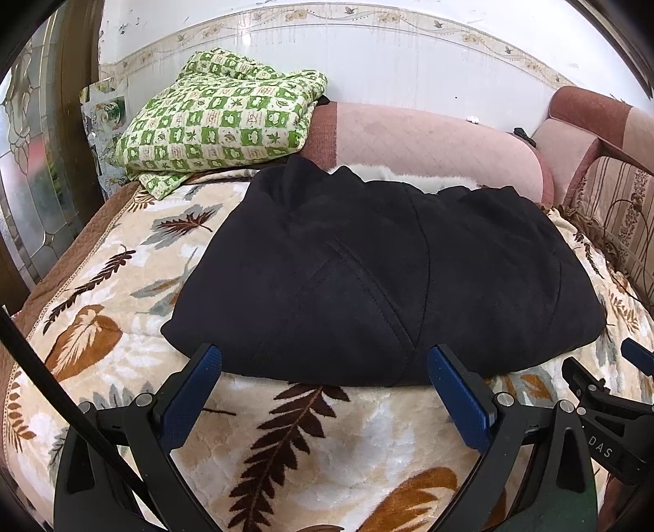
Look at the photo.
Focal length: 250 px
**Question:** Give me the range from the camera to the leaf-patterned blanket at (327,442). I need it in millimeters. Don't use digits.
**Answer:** One hundred fifty-six millimetres.

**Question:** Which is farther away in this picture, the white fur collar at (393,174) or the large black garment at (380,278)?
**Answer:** The white fur collar.

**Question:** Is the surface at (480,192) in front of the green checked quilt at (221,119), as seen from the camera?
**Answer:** Yes.

